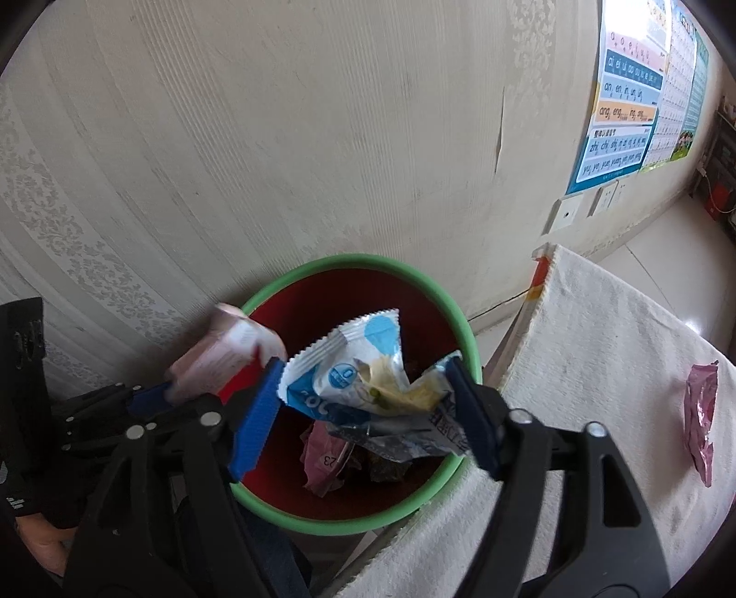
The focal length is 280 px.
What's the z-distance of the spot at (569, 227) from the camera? approx. 0.486 m
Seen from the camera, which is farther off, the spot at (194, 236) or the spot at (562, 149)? the spot at (562, 149)
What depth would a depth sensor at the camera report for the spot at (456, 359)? approx. 0.105 m
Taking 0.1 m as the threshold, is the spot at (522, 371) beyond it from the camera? yes
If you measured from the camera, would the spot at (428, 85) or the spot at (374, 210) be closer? the spot at (428, 85)
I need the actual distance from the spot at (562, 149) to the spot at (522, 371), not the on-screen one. approx. 0.331 m
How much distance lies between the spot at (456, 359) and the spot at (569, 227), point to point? approx. 0.577 m
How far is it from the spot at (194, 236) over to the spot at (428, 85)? approx. 0.258 m
